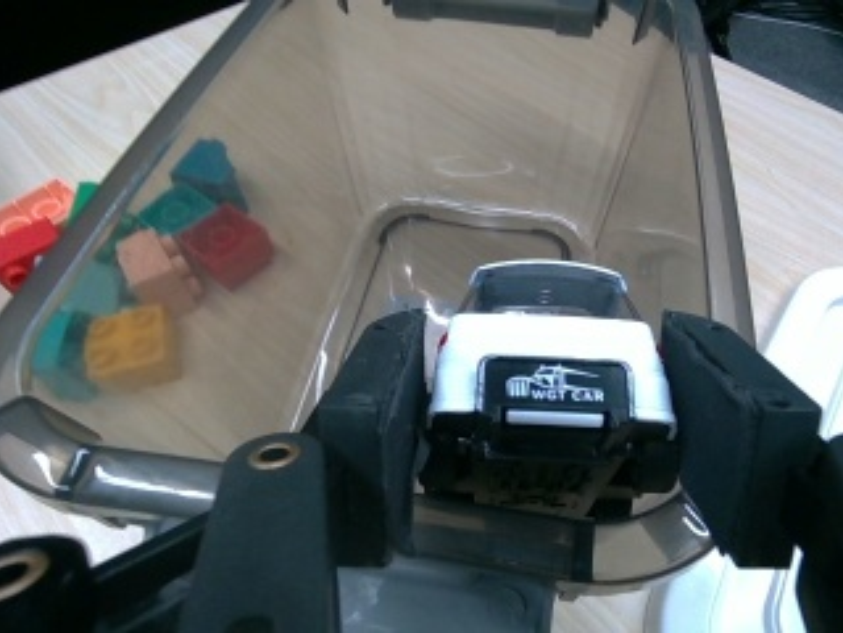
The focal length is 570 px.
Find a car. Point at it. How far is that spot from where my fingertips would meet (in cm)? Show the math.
Where the fingertips would meet: pixel (539, 349), depth ~ 11.2 cm
Car: pixel (551, 423), depth ~ 8.1 cm
Ahead = object depth - fingertip depth = 8.1 - 11.2 = -3.1 cm
Right of the fingertips ~ -0.1 cm
Down from the fingertips ~ 0.9 cm
Total distance = sqrt(ahead**2 + right**2 + down**2) = sqrt((-3.1)**2 + (-0.1)**2 + 0.9**2) = 3.2 cm
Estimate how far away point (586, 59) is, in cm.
25.7
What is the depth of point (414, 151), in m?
0.308
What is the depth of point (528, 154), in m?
0.302
